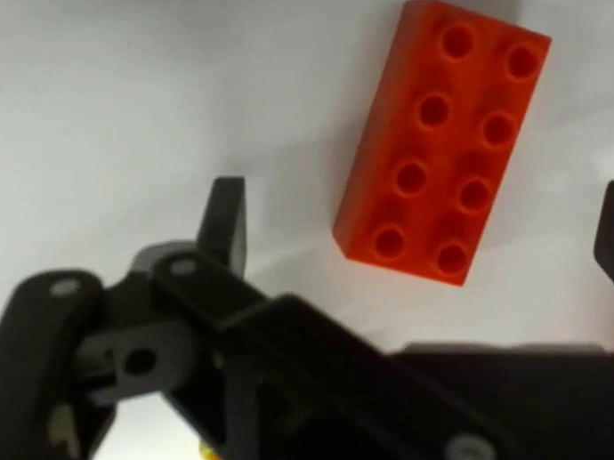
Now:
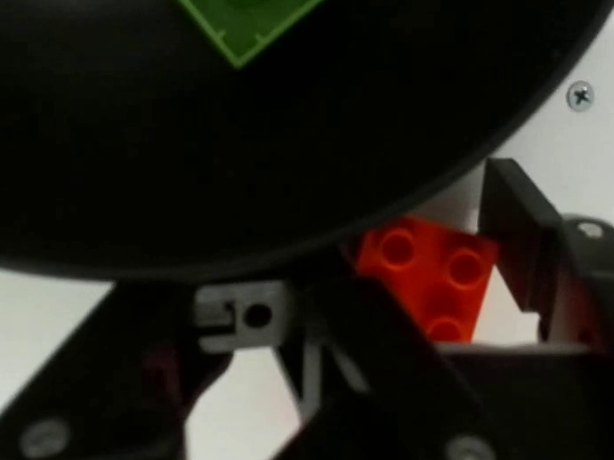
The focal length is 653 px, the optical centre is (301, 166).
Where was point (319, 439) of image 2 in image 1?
on the gripper
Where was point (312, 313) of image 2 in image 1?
on the gripper
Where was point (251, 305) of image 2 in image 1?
on the gripper
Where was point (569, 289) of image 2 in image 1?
on the gripper
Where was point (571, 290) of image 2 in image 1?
on the gripper
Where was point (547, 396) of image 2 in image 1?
on the gripper
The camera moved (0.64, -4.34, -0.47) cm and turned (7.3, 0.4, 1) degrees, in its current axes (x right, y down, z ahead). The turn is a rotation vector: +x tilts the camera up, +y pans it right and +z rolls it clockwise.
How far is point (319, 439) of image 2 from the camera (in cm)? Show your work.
Match in image 1: it moves with the camera, so can't triangulate
Depth: about 8.0 cm
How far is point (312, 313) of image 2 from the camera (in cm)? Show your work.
Match in image 1: it moves with the camera, so can't triangulate
Depth: about 9.7 cm
